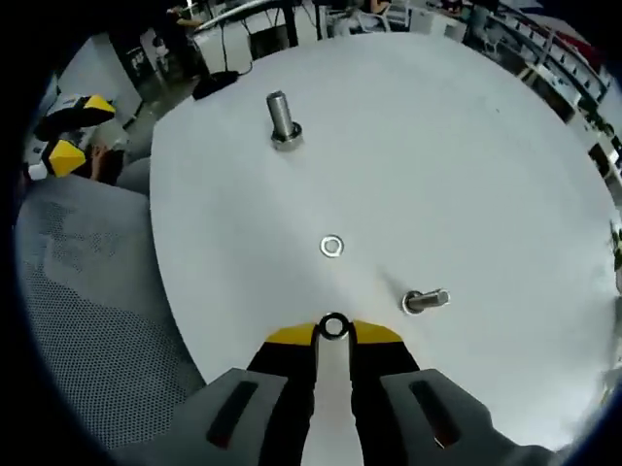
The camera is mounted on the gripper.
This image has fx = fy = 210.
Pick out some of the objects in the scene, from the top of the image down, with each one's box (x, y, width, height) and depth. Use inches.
1. silver metal bolt: [266, 90, 36, 61], 7.8 in
2. silver metal bolt: [401, 288, 49, 27], 5.1 in

